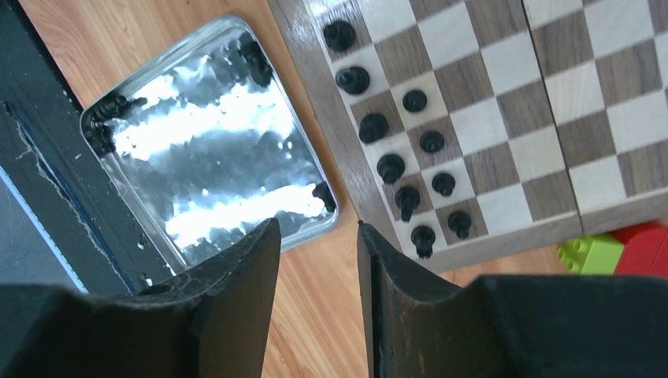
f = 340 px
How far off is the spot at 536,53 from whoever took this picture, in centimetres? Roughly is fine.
20

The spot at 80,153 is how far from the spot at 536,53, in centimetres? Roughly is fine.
39

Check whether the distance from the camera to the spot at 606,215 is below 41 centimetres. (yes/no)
yes

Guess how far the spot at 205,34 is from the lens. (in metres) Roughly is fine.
0.26

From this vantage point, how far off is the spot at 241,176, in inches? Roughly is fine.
11

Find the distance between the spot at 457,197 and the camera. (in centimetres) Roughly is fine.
24

